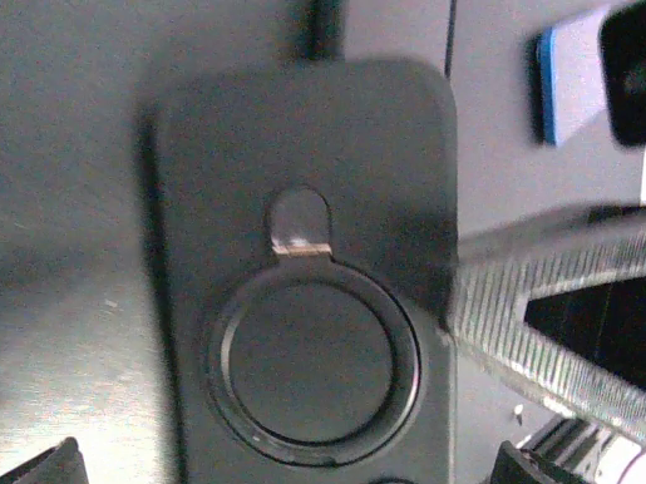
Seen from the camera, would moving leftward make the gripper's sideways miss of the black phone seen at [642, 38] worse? yes
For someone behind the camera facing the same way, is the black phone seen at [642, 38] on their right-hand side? yes
